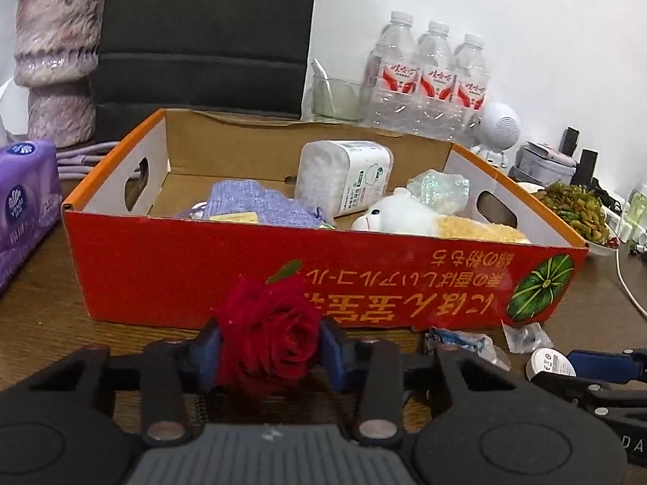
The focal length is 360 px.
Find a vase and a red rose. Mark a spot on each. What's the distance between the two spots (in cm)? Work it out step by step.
Vase: at (57, 56), depth ≈ 36.0 cm
Red rose: at (270, 328), depth ≈ 13.2 cm
Gap in the image plane ≈ 37.9 cm
Depth gap = 36.0 - 13.2 = 22.8 cm
Total distance = √(gap in the image plane² + depth gap²) = √(37.9² + 22.8²) = 44.2 cm
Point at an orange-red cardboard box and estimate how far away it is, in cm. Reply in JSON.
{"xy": [324, 284], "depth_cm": 17.6}
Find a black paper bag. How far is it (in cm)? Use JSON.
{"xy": [212, 8], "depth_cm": 35.7}
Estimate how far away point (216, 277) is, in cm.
16.9
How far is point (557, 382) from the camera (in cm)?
14.4
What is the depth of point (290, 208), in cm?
28.2
